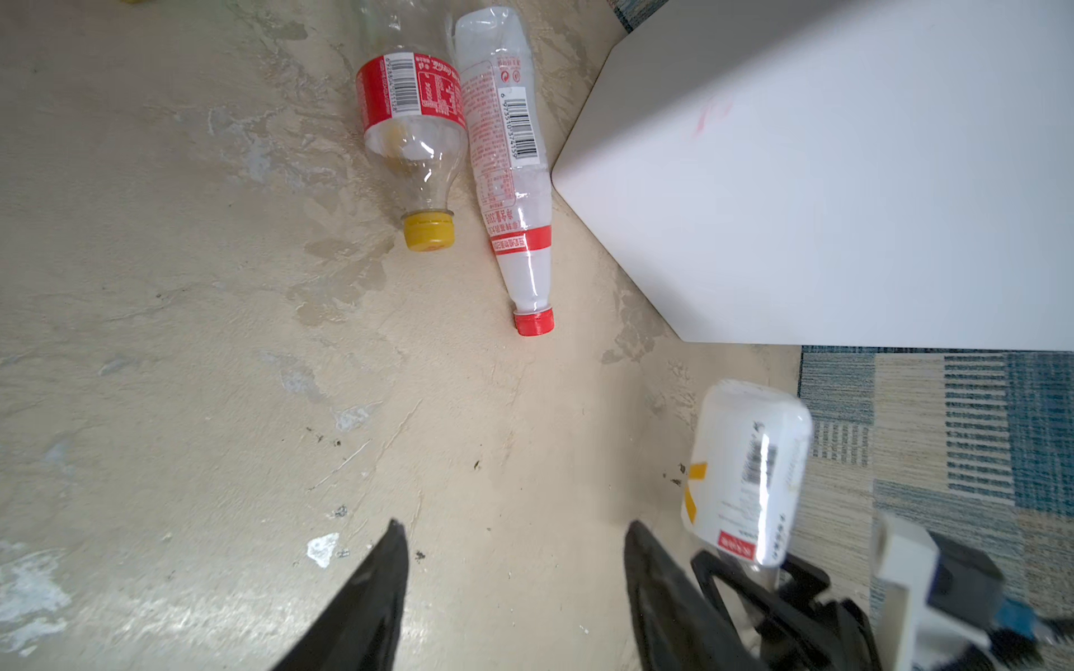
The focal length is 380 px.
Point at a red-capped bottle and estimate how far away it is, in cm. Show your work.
Position in the image: (512, 175)
Endpoints: (474, 177), (548, 165)
Apparent size = √((548 - 474)² + (177 - 165)²) = 75 px
Real size ≈ 5.1 cm
Depth = focal length · real size / apparent size = 380 · 5.1 / 75 = 25.8 cm
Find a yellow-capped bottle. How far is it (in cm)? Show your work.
Position in the image: (412, 133)
Endpoints: (363, 129), (463, 116)
Apparent size = √((463 - 363)² + (129 - 116)²) = 101 px
Real size ≈ 5.6 cm
Depth = focal length · real size / apparent size = 380 · 5.6 / 101 = 21.1 cm
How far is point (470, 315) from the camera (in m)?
0.281
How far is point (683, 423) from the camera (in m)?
0.444
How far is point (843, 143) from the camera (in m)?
0.202
